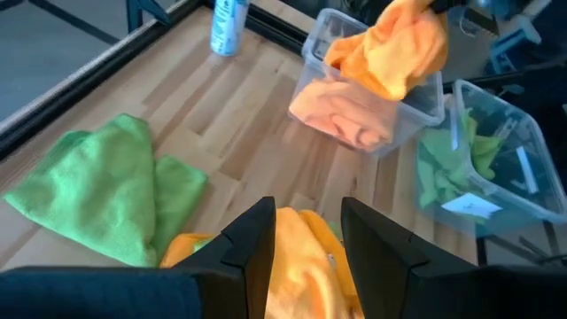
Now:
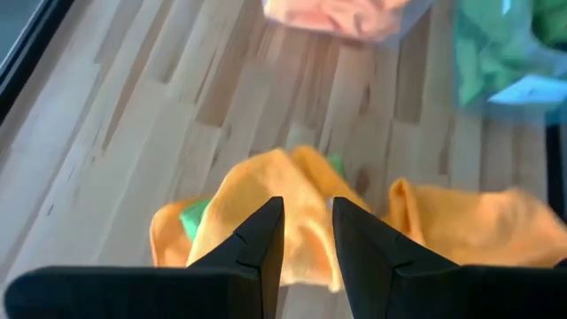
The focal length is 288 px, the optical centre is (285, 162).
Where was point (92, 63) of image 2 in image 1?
[140, 103]
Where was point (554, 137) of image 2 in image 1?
[481, 246]
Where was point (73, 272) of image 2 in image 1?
on the gripper
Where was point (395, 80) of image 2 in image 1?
[374, 179]
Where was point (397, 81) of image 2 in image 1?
[376, 180]
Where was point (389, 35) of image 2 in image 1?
[374, 145]
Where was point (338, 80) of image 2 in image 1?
[334, 168]
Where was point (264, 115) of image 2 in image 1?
[275, 180]
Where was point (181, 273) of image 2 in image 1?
on the gripper
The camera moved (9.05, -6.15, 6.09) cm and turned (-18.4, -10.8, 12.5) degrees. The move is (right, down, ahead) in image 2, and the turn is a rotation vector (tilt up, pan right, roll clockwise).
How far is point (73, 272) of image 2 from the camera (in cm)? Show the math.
Match in image 1: it moves with the camera, so can't triangulate
Depth ≈ 3.4 cm
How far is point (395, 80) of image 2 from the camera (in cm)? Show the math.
Match in image 1: (374, 179)
Lens distortion: small
With the camera's turn undone = (374, 179) rotated by (18.4, 10.8, -12.5) degrees = (435, 53)
Shift in x = 435 − 395 = 40 px
Pixels from centre = 435 − 285 = 150 px
Depth = (focal length × move right − pixels from centre × move ahead) ÷ shift = (288 × 9.05 − 150 × 6.09) ÷ 40 = (2606.4 − 913.5) ÷ 40 = 1692.9 ÷ 40 = 42.3 cm
